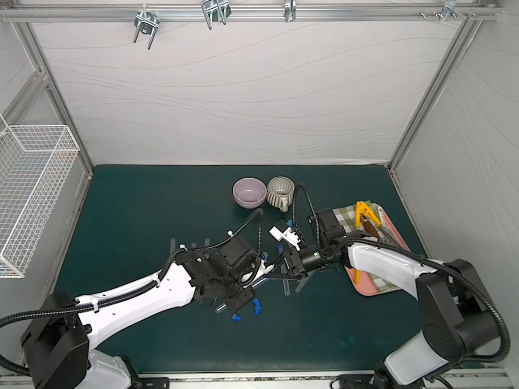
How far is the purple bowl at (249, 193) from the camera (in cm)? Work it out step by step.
Edge pixels: (232, 193), (266, 193)
Physical size ≈ 11.7 cm
Apparent size = 266 - 232 = 34 px
Focal length ≈ 320 px
Distance = focal length × physical size / apparent size = 320 × 11.7 / 34 = 110.1 cm
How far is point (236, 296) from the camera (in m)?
0.692
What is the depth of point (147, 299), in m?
0.487
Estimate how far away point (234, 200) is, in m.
1.077
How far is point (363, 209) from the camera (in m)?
1.065
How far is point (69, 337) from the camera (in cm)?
41.0
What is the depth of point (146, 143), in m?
1.194
